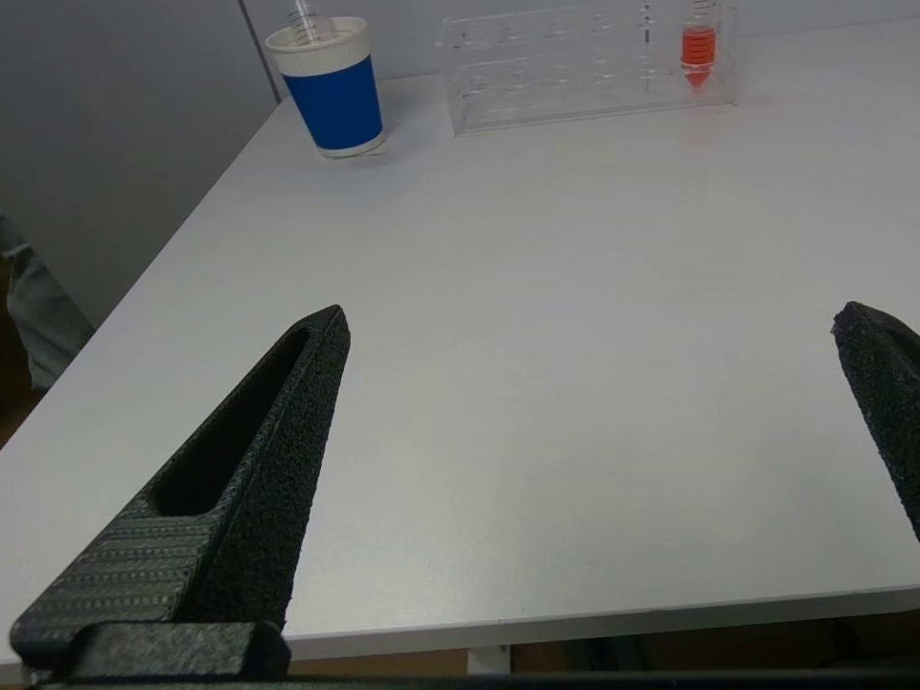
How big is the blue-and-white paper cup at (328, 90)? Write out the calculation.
Actual size ≈ 9.0 cm
Endpoints: (318, 41), (343, 156)
Size in the image = √((343 - 318)² + (156 - 41)²) = 118 px
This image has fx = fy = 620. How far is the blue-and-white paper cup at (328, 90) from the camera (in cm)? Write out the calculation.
Distance = focal length · actual size / size in the image = 620 · 9.0 / 118 = 47.3 cm
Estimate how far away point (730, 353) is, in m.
0.296
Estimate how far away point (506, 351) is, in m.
0.315
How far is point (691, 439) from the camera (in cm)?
26.0
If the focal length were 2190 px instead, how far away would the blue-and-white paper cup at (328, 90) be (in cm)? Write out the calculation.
Distance = focal length · actual size / size in the image = 2190 · 9.0 / 118 = 167.0 cm
